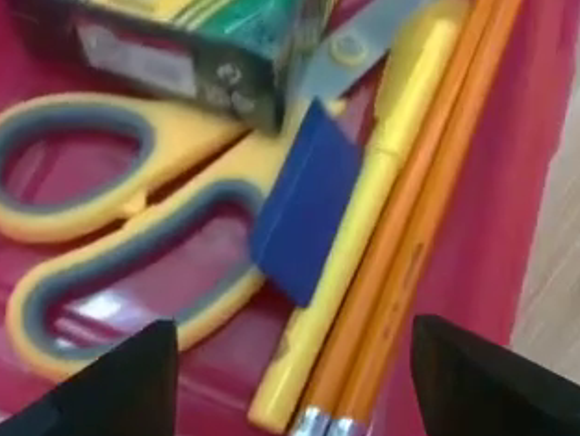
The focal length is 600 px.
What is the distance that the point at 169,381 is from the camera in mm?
92

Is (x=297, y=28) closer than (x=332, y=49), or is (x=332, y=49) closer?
(x=297, y=28)

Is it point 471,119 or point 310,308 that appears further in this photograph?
point 471,119

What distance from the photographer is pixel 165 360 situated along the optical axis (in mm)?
89

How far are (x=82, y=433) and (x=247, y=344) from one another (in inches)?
3.22

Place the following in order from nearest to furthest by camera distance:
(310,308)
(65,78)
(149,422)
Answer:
1. (149,422)
2. (310,308)
3. (65,78)

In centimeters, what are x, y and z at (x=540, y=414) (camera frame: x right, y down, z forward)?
(2.8, 2.2, 6.9)

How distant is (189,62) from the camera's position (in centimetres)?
14.2

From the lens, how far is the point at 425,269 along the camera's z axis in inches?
6.07

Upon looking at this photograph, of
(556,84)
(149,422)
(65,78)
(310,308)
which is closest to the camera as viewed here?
(149,422)

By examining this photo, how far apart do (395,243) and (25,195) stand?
9.3 centimetres

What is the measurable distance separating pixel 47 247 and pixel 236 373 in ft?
0.184

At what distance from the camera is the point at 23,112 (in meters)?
0.148

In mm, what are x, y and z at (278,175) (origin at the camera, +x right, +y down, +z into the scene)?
(-3, -10, 142)

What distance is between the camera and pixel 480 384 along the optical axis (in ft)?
0.267

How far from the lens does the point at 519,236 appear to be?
16.5 centimetres

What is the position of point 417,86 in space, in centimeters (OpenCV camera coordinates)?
(3.2, -3.4, 15.9)

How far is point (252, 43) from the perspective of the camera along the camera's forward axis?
0.135m

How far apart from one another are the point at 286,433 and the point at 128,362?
0.061m

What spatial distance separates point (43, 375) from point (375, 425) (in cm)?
7.7

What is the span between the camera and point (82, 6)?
137 millimetres

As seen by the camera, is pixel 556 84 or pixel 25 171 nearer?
pixel 25 171

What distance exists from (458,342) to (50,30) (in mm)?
120
